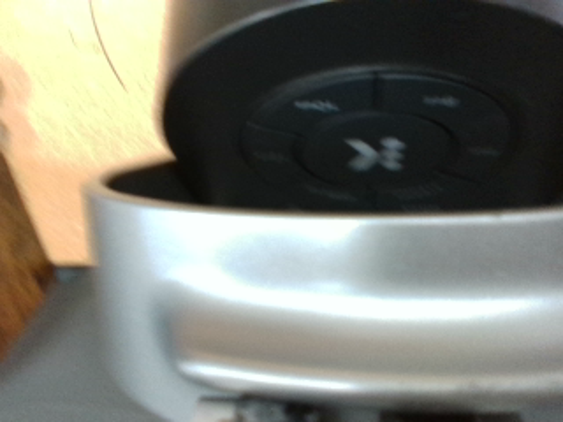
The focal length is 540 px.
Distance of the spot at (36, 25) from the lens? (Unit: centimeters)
47.9
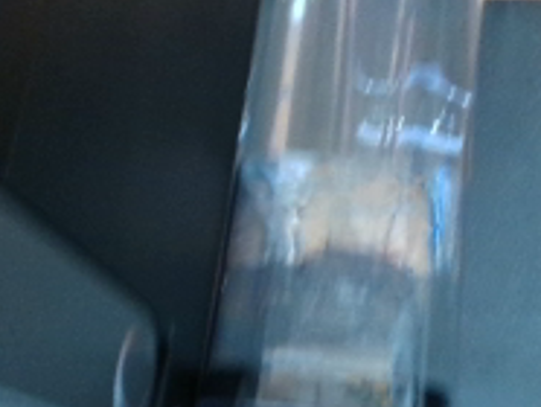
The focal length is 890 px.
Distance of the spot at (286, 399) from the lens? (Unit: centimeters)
24.9
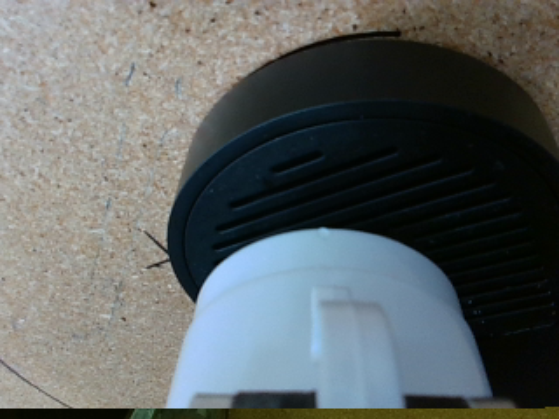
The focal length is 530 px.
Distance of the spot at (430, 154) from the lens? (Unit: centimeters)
12.7
